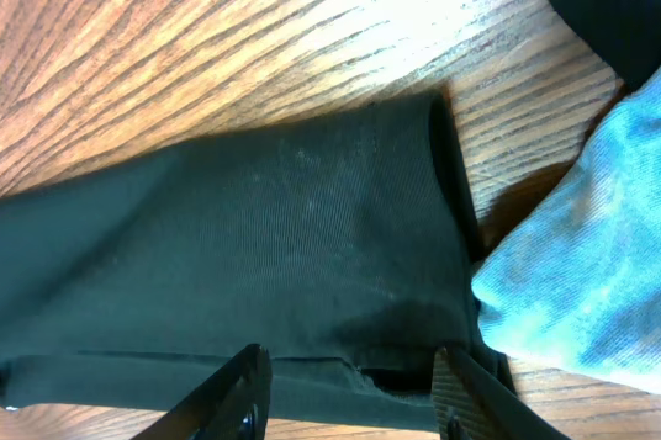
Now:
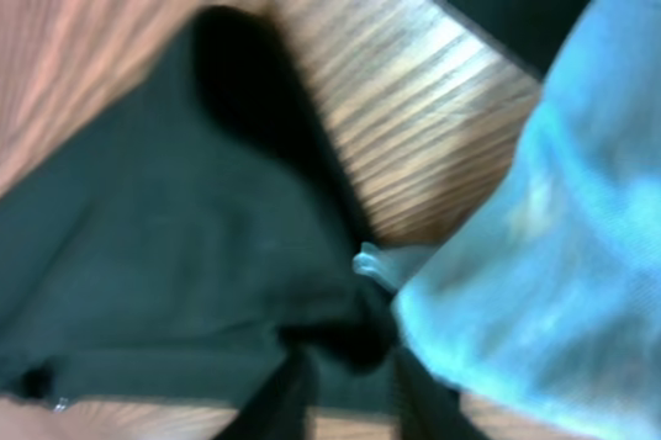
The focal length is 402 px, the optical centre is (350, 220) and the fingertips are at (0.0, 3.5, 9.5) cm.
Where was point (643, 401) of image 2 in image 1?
out of view
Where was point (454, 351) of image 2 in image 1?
[525, 322]
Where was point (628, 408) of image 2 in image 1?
out of view
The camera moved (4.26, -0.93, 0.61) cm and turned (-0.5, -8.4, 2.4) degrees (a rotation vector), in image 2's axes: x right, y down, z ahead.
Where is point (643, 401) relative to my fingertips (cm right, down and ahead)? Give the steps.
Match in image 1: out of view, so can't triangulate
Depth by eye ≈ 8.8 cm
Right of the camera = (x - centre x) · depth / focal length = (643 - 350) · 8.8 / 402 = 6.4 cm
Down from the camera = (y - centre y) · depth / focal length = (401 - 220) · 8.8 / 402 = 4.0 cm
From the fingertips = (right, down, depth) - fingertips = (6.4, 4.0, 8.8) - (0.0, 3.5, 9.5) = (6.4, 0.5, -0.7) cm
Is that point where the fingertips would close? no
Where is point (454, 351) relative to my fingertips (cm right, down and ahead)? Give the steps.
Match in image 1: (525, 322)
Lens distortion: small
Without the rotation = (525, 322) rotated by (0.5, 8.4, -2.4) degrees = (605, 317)
Disparity in x = 605 - 454 = 151 px
Pixels from centre = 605 - 350 = 255 px
Depth = (focal length · move right - pixels from centre · move ahead) / disparity = (402 · 4.26 - 255 · 0.61) / 151 = (1712.52 - 155.55) / 151 = 1556.97 / 151 = 10.3 cm
Right of the camera = (x - centre x) · depth / focal length = (454 - 350) · 10.3 / 402 = 2.7 cm
Down from the camera = (y - centre y) · depth / focal length = (351 - 220) · 10.3 / 402 = 3.4 cm
From the fingertips = (right, down, depth) - fingertips = (2.7, 3.4, 10.3) - (0.0, 3.5, 9.5) = (2.7, -0.1, 0.8) cm
Is that point where the fingertips would close? maybe
